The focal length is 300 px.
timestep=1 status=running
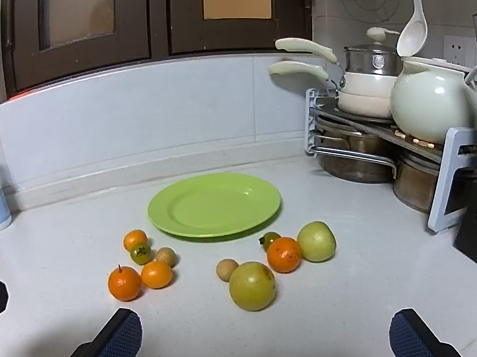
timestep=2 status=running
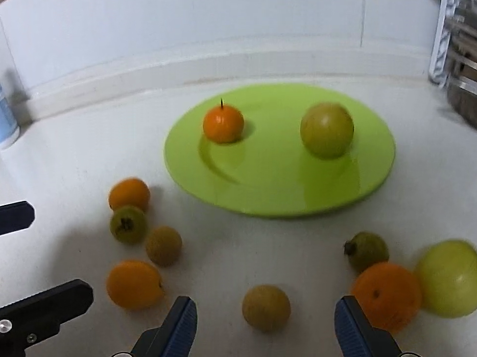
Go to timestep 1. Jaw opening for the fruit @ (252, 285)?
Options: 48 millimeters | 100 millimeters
48 millimeters
